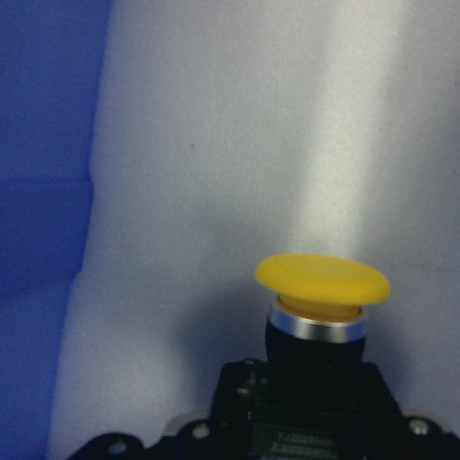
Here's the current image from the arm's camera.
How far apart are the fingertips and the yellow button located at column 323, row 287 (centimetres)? 5.1 cm
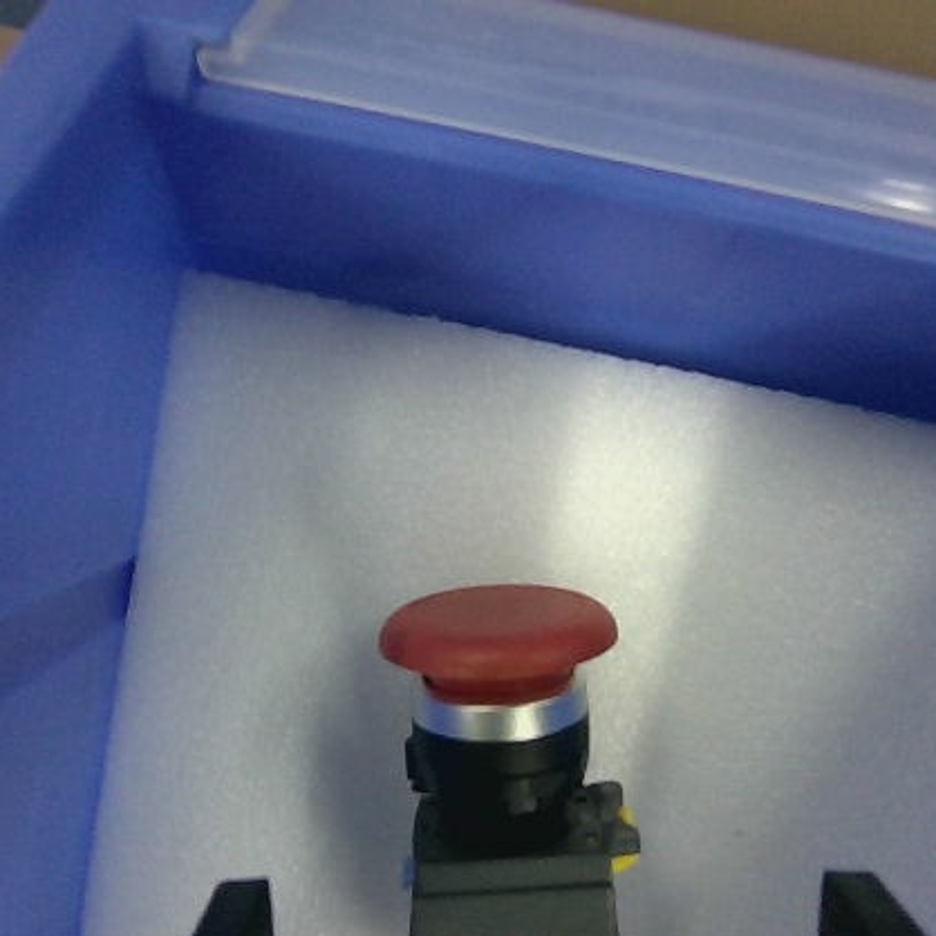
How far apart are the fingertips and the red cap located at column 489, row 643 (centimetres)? 4.2 cm
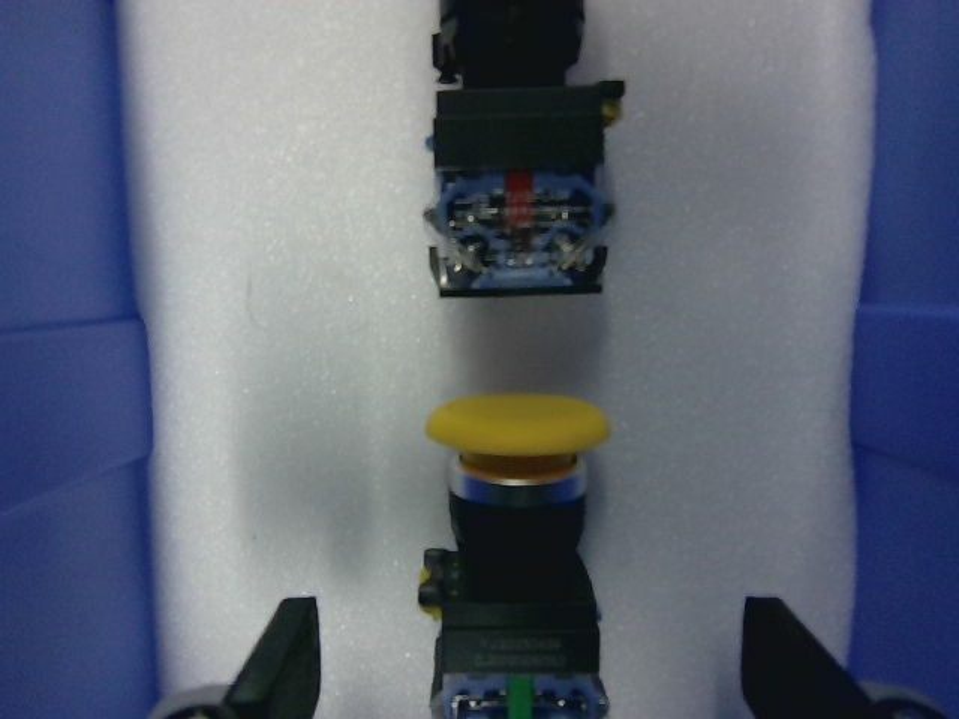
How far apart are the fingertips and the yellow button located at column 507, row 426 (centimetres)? 4.7 cm
